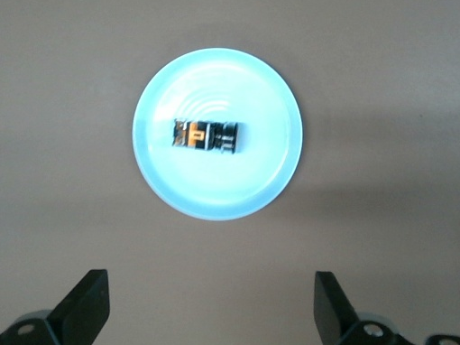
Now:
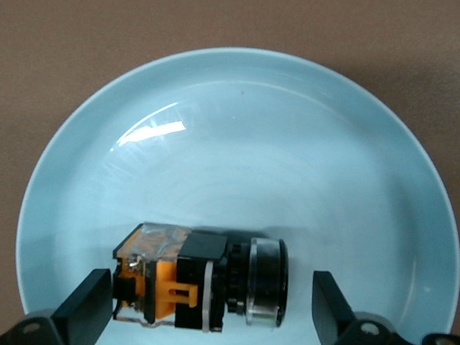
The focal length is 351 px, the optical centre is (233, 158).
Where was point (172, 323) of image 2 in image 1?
[194, 147]
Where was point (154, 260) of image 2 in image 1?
[188, 122]
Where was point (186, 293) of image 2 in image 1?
[199, 135]
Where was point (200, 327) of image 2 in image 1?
[204, 148]
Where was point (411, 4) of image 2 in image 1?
[293, 34]
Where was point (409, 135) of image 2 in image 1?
[284, 82]
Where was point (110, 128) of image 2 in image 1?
[173, 76]
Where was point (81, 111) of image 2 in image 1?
[164, 68]
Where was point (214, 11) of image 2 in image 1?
[216, 32]
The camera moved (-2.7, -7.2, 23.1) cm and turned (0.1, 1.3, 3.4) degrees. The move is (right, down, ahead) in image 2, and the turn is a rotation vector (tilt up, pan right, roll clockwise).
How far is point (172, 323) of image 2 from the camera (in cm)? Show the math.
Same point in image 1: (194, 147)
Lens distortion: small
Without the rotation = (194, 147) rotated by (-0.1, -1.3, -3.4) degrees = (185, 150)
Disparity in y = 150 - 323 = -173 px
Pixels from centre = 150 - 158 = -8 px
Depth = (focal length * move down - pixels from centre * move ahead) / disparity = (351 * (-7.2) - (-8) * 23.1) / (-173) = (-2527.2 - (-184.8)) / (-173) = -2342.4 / (-173) = 13.5 cm
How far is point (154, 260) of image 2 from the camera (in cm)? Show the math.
Same point in image 1: (188, 122)
Lens distortion: small
Without the rotation = (188, 122) rotated by (-0.1, -1.3, -3.4) degrees = (178, 125)
Disparity in y = 125 - 260 = -135 px
Pixels from centre = 125 - 158 = -33 px
Depth = (focal length * move down - pixels from centre * move ahead) / disparity = (351 * (-7.2) - (-33) * 23.1) / (-135) = (-2527.2 - (-762.3)) / (-135) = -1764.9 / (-135) = 13.1 cm
